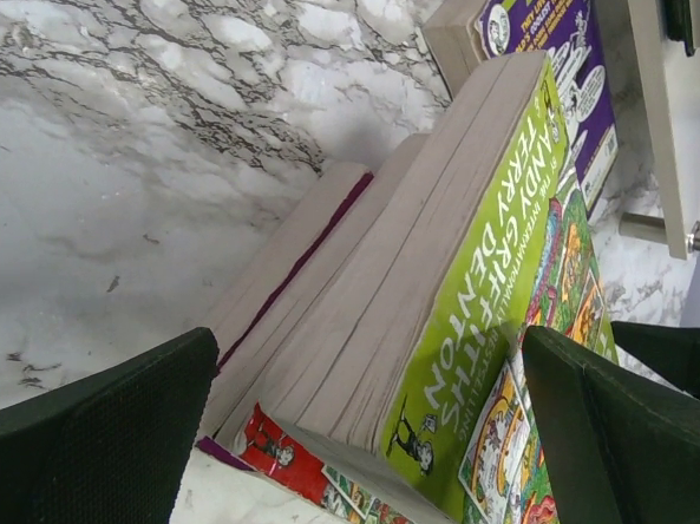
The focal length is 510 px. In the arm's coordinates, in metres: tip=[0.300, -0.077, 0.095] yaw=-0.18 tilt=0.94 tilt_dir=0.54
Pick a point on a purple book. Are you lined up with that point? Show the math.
Purple book: pixel (536, 18)
Spot straight below the gripper: (368, 336)
Error right in the picture ≈ 0.179 m
Error up in the picture ≈ 0.110 m
Picture right, in the arm's axes = (cos(yaw), sin(yaw)) = (cos(-0.18), sin(-0.18)) = (0.984, -0.179)
Picture up, in the arm's axes = (-sin(yaw), cos(yaw)) = (0.179, 0.984)
Move = error right * picture right + error up * picture up = 0.179 * (0.984, -0.179) + 0.110 * (0.179, 0.984) = (0.196, 0.076) m
New position = tip + move = (0.300, -0.077) + (0.196, 0.076) = (0.496, -0.001) m
Length of the move = sqrt(0.196^2 + 0.076^2) = 0.210 m
Lined up (within 0.02 m)? 0.210 >= 0.02, so no
